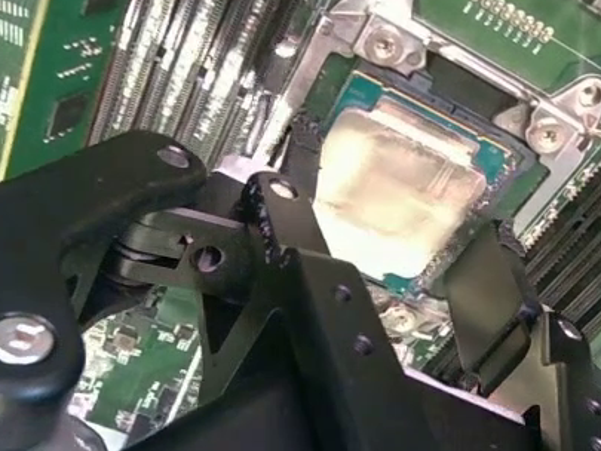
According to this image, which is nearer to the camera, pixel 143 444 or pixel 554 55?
pixel 143 444

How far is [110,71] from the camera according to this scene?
0.471 feet

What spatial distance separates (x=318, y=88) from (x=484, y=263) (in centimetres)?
5.8

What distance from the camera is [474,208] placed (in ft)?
0.50

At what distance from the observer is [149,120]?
15.2 centimetres

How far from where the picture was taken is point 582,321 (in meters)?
0.18

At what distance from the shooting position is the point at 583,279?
0.549 feet

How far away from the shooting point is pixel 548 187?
151 mm

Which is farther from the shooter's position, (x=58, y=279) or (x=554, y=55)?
(x=554, y=55)

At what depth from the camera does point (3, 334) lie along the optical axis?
0.203ft

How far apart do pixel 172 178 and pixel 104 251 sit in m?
0.02

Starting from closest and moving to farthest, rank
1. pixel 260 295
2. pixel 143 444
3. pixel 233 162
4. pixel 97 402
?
pixel 143 444 < pixel 260 295 < pixel 233 162 < pixel 97 402

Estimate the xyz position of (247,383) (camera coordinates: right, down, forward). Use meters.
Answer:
(-0.007, 0.020, 0.075)

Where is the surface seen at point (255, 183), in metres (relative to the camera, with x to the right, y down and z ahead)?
(-0.008, -0.008, 0.115)

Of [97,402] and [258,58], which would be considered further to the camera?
[97,402]

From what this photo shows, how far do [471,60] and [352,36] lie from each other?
2.8 cm

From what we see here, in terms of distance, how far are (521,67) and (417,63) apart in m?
0.03

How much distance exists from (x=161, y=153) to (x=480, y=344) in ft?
0.25

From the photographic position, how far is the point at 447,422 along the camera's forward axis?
0.08 meters

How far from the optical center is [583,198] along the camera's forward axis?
0.15 m

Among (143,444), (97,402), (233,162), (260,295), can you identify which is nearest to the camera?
(143,444)

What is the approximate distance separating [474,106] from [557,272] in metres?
0.06

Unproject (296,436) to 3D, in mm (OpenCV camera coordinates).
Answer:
(0, 25, 69)
